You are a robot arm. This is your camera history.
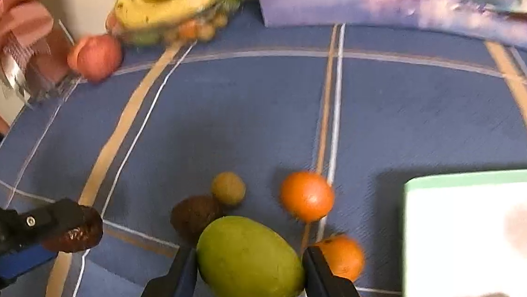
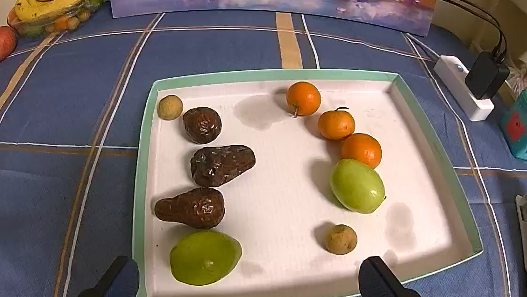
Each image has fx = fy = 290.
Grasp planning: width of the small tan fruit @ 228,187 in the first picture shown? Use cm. ~3 centimetres
